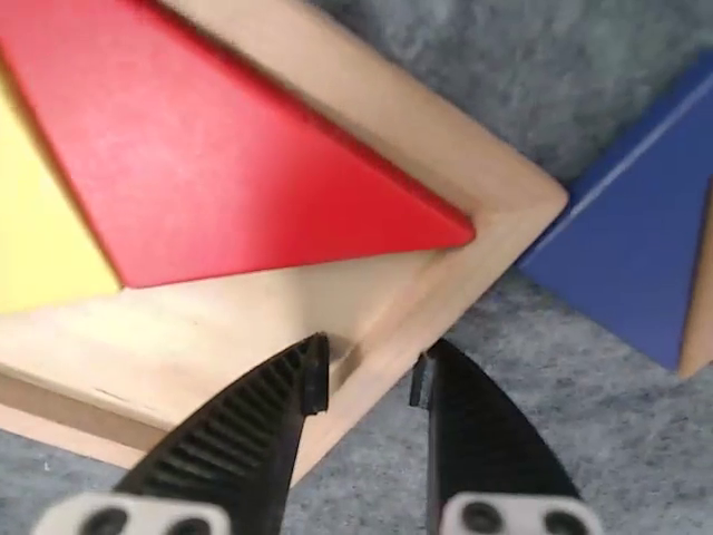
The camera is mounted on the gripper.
- Please tell me the depth of the red triangle at x=224, y=167 as seen from the camera. (in centimetres)
- 10.0 cm
- Please report the distance between the lens and the surface at x=597, y=408. (in centimetres)
- 14.9 cm
- please estimate depth for the surface at x=314, y=93
(in centimetres)
- 9.4 cm
- Say the depth of the surface at x=269, y=505. (in centimetres)
- 8.6 cm
- What is the distance between the surface at x=471, y=80 and the red triangle at x=224, y=167, measured point to point? (in centimetres)
- 5.1 cm
- Find the depth of the surface at x=203, y=191. (in centimetres)
- 10.3 cm
- what is distance of the surface at x=212, y=243 to the camera
(in centimetres)
- 11.1 cm
- From the camera, how far is the surface at x=612, y=66? (in centimetres)
- 9.4 cm
